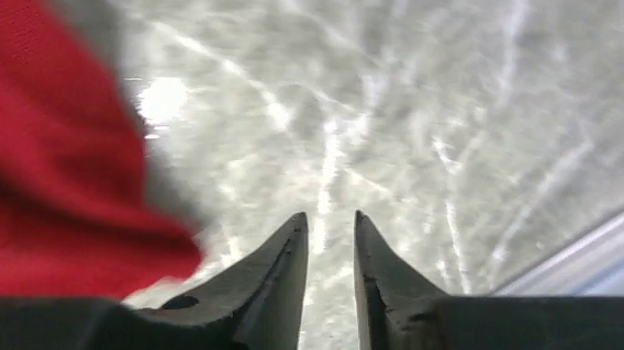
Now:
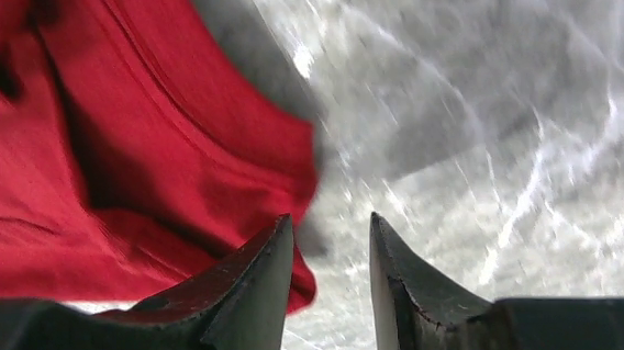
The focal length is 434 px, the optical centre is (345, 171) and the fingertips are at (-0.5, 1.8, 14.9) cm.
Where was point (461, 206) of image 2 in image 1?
[282, 183]
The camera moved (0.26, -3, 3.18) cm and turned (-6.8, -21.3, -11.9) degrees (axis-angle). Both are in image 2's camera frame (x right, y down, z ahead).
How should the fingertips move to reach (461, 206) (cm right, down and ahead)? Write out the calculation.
Match in image 1: (282, 183)
Lens distortion: small
Corrected for the turn = (282, 183) rotated by (6.8, 21.3, 11.9) degrees = (449, 135)
Parallax in y = 135 - 206 = -71 px
Pixels from centre = 135 - 171 = -36 px
Depth = (focal length × move down - pixels from centre × move ahead) / parallax = (434 × (-3) - (-36) × 3.18) / (-71) = (-1302 - (-114.48)) / (-71) = -1187.52 / (-71) = 16.7 cm
Right of the camera = (x - centre x) × depth / focal length = (461 - 345) × 16.7 / 434 = 4.5 cm
Down from the camera = (y - centre y) × depth / focal length = (206 - 171) × 16.7 / 434 = 1.3 cm
Offset = (right, down, depth) - fingertips = (4.5, 1.3, 16.7) - (-0.5, 1.8, 14.9) = (5.0, -0.5, 1.8) cm
Between the fingers? no
